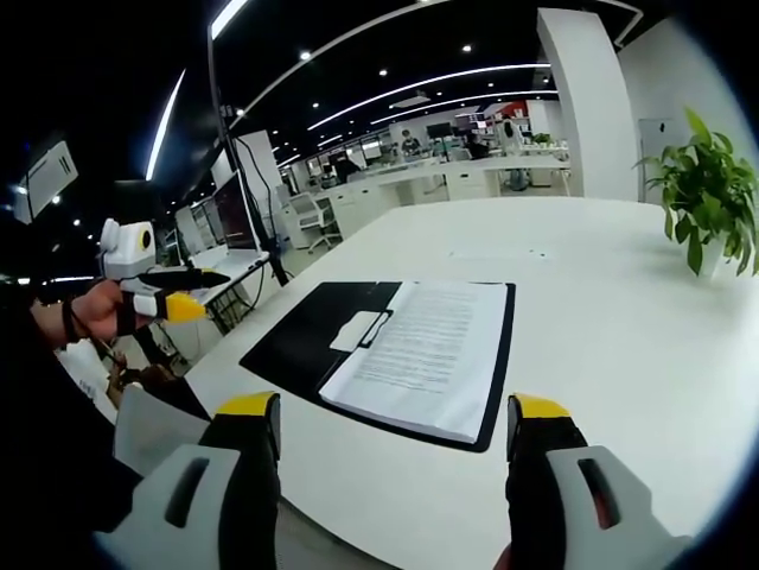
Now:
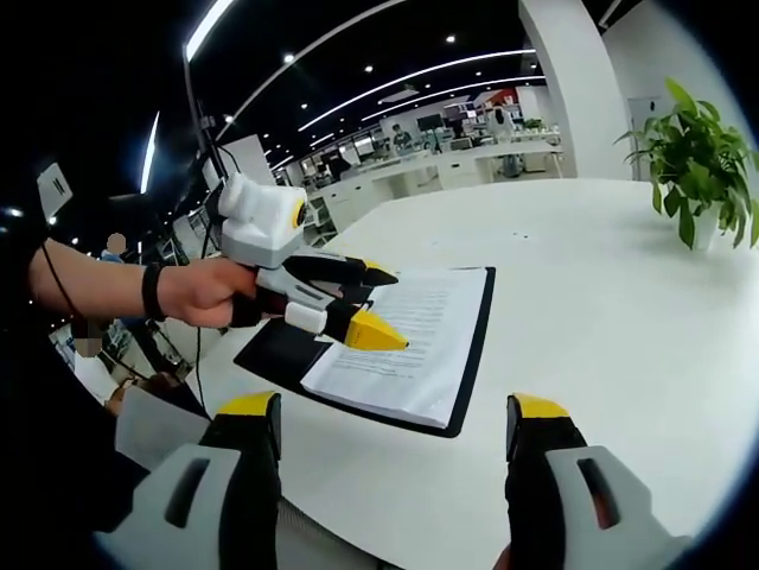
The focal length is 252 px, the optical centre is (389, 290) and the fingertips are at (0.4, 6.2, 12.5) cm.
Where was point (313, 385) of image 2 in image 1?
[333, 396]
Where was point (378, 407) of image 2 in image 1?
[407, 422]
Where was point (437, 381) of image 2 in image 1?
[466, 397]
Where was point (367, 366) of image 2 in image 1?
[391, 379]
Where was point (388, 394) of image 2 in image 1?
[417, 409]
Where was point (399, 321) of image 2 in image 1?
[422, 333]
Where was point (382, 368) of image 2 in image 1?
[408, 382]
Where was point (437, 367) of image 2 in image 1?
[465, 383]
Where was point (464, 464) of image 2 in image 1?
[479, 474]
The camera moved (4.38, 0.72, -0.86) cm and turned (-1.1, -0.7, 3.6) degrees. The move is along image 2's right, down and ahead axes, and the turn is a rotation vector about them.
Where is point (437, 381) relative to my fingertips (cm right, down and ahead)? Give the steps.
Same point in image 1: (466, 397)
Lens distortion: too large to triangulate
Depth by eye ≈ 26.8 cm
Right of the camera ≈ 5.4 cm
Down from the camera ≈ 10.2 cm
From the fingertips = (right, down, depth) - fingertips = (5.4, 10.2, 26.8) - (0.4, 6.2, 12.5) = (5.0, 4.0, 14.3) cm
Would closing now pinch that exact spot? no
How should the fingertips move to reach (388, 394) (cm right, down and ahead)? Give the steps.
Same point in image 1: (417, 409)
Lens distortion: too large to triangulate
Depth by eye ≈ 27.3 cm
Right of the camera ≈ -0.1 cm
Down from the camera ≈ 12.0 cm
From the fingertips = (right, down, depth) - fingertips = (-0.1, 12.0, 27.3) - (0.4, 6.2, 12.5) = (-0.5, 5.8, 14.8) cm
Would closing now pinch that exact spot? no
